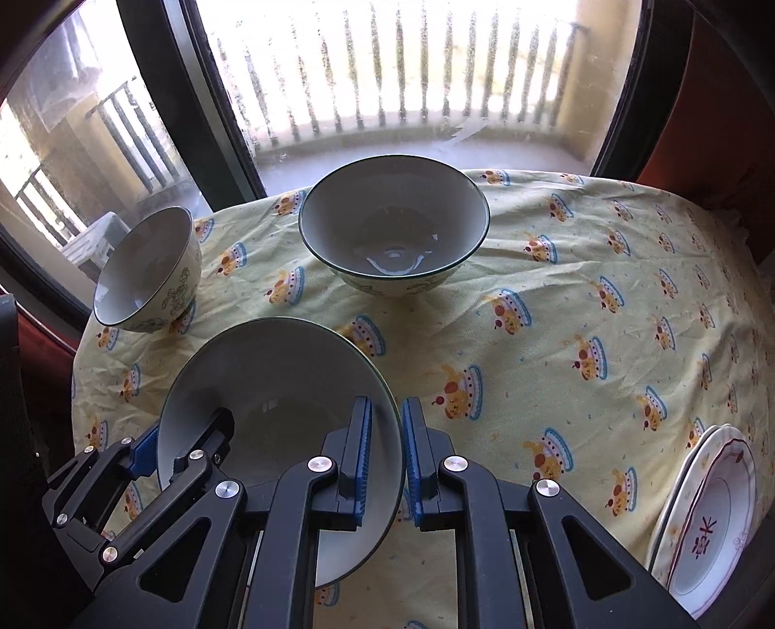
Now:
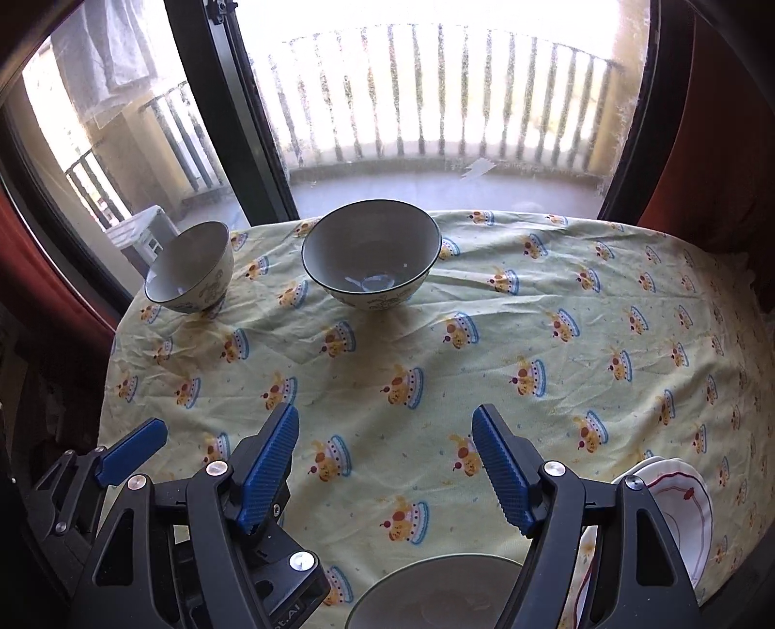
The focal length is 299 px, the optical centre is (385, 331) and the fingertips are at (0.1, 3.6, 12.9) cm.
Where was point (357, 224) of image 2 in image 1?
[367, 188]
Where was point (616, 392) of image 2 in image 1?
[665, 363]
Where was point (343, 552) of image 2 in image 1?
[421, 603]
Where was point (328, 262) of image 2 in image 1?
[338, 240]
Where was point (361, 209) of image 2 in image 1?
[369, 168]
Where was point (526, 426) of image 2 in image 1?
[597, 415]
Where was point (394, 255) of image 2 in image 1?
[419, 224]
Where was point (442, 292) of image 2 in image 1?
[477, 266]
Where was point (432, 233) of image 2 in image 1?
[471, 193]
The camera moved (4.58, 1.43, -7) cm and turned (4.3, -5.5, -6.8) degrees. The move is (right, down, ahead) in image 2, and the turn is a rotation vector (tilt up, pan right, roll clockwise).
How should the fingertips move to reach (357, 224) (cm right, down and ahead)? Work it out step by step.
Match in image 1: (367, 188)
Lens distortion: small
Without the rotation = (367, 188) rotated by (-4.3, 5.5, 6.8) degrees = (411, 215)
Disparity in x = 411 - 357 = 54 px
Pixels from centre = 411 - 385 = 26 px
Depth = (focal length · move right - pixels from centre · move ahead) / disparity = (299 · 4.58 - 26 · (-7)) / 54 = (1369.42 - (-182)) / 54 = 1551.42 / 54 = 28.7 cm
Right of the camera ≈ -2.8 cm
Down from the camera ≈ -10.8 cm
Offset = (right, down, depth) - fingertips = (-2.8, -10.8, 28.7) - (0.1, 3.6, 12.9) = (-2.9, -14.4, 15.8) cm
If I closed now, would that point be between the fingertips? no
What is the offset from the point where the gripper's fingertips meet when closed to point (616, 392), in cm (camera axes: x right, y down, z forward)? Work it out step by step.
Match in image 1: (665, 363)
Lens distortion: too large to triangulate
Depth ≈ 22.7 cm
Right of the camera ≈ 23.0 cm
Down from the camera ≈ 6.1 cm
Offset = (right, down, depth) - fingertips = (23.0, 6.1, 22.7) - (0.1, 3.6, 12.9) = (22.9, 2.5, 9.8) cm
If I closed now, would that point be between the fingertips? no
